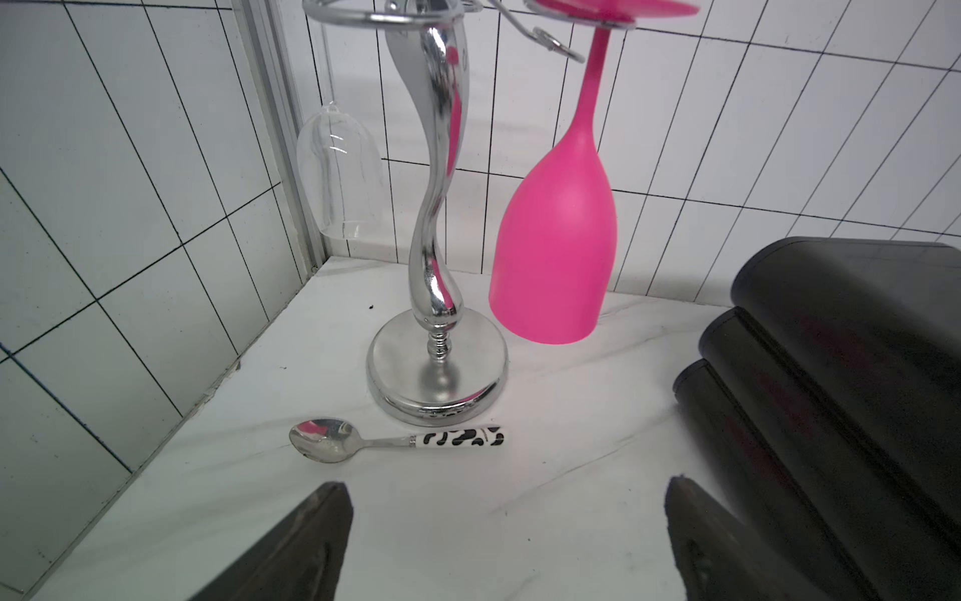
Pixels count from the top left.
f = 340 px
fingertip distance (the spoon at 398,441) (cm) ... 22.7
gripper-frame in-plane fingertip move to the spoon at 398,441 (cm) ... 8.4 left, 14.8 down
